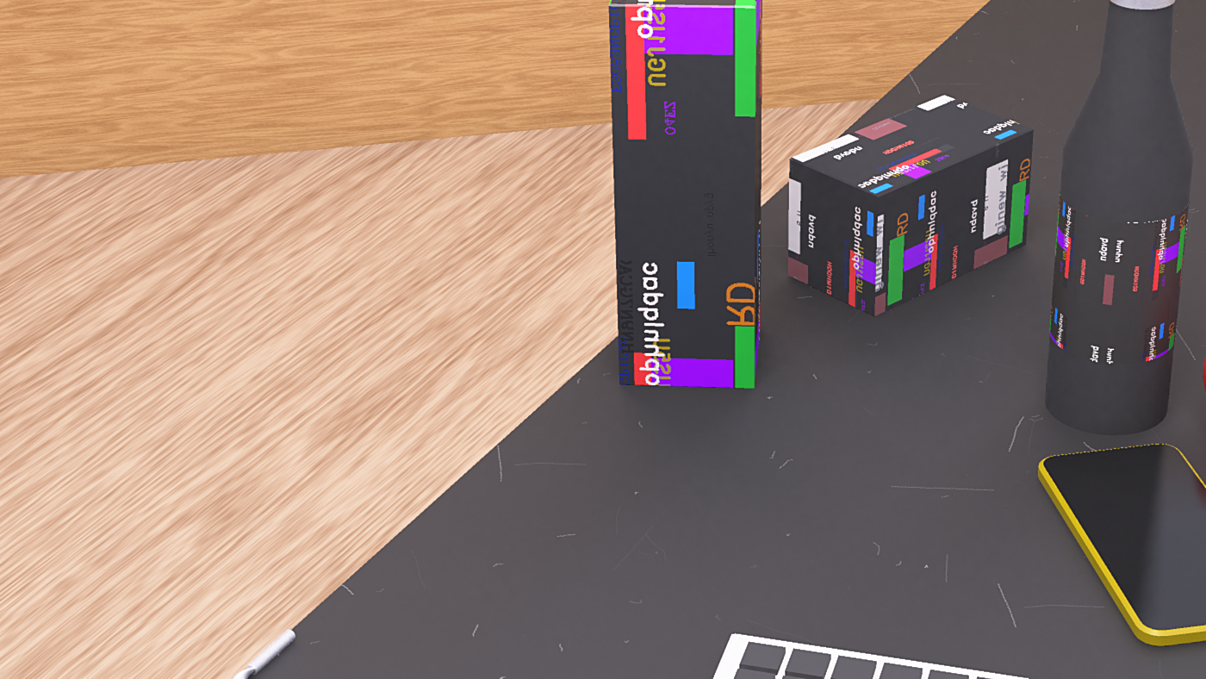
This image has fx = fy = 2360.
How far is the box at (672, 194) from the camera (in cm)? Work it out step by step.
Actual size ~ 7.1 cm
Opposite edges: (614, 194), (761, 194)
Size in pixels = 761 - 614 = 147 px
Distance = focal length * actual size / size in pixels = 2360 * 7.1 / 147 = 114.0 cm
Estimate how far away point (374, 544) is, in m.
2.635
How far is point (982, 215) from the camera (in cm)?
128.7
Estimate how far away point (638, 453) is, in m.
1.143
